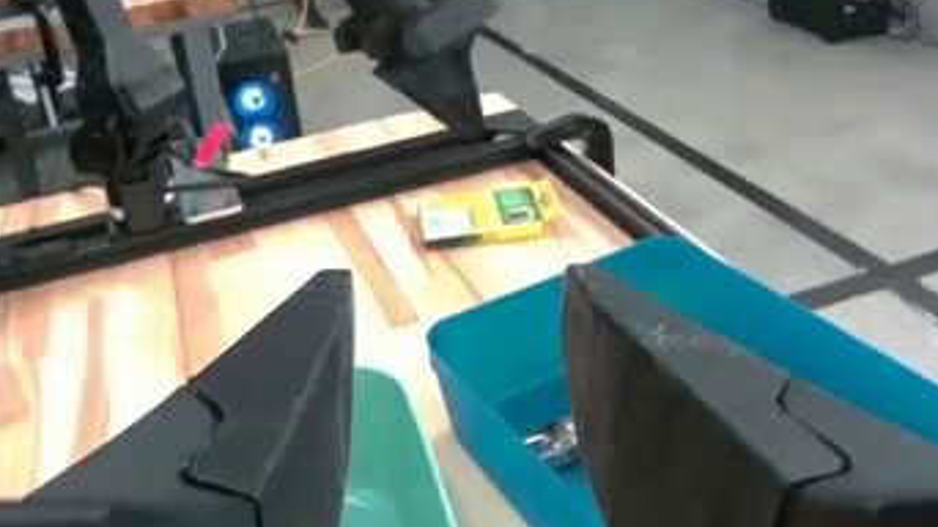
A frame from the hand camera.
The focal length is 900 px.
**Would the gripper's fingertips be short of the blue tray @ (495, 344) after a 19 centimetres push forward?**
yep

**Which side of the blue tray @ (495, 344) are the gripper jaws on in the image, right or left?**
left

